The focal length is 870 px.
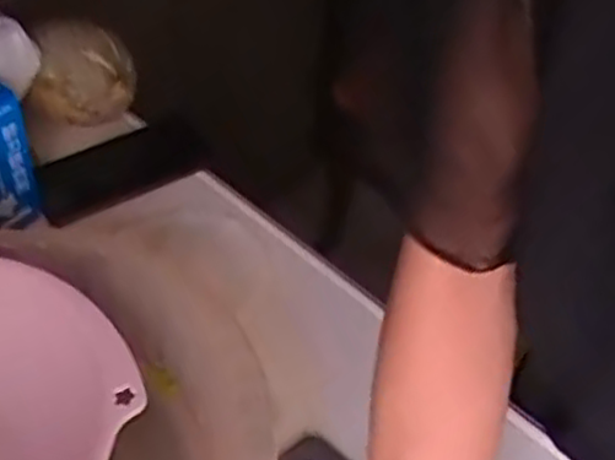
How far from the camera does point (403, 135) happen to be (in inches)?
75.60

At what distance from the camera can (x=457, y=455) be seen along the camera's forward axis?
41.0cm

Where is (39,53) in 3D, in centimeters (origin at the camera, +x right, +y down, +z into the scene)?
(-24.7, -16.3, 77.8)

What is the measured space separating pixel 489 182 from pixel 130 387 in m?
0.23

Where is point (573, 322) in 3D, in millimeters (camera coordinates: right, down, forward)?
(102, 36, 350)

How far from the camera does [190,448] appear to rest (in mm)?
555

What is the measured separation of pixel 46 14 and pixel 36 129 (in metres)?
0.41

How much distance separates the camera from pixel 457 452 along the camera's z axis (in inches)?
16.15

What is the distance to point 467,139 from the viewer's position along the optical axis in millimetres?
357

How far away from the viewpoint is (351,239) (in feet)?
6.34

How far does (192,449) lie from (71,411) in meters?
0.08

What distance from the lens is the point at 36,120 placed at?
76.4cm

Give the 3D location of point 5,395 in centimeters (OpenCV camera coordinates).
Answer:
(-19.7, 10.8, 55.0)

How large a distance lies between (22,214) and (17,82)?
0.440 ft

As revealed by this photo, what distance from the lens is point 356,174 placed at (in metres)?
1.90

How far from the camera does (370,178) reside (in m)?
1.92
